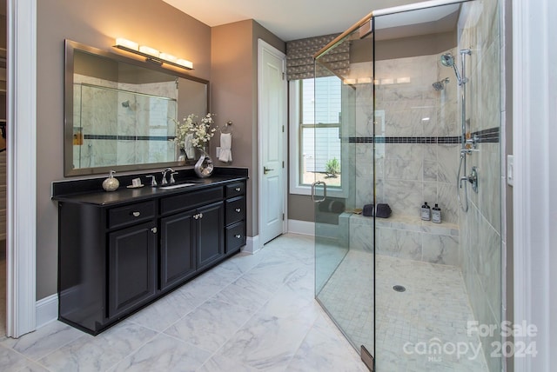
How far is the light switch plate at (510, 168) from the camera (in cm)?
119.6
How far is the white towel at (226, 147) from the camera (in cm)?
364.3
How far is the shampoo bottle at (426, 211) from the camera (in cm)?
340.4
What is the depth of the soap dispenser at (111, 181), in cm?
244.8
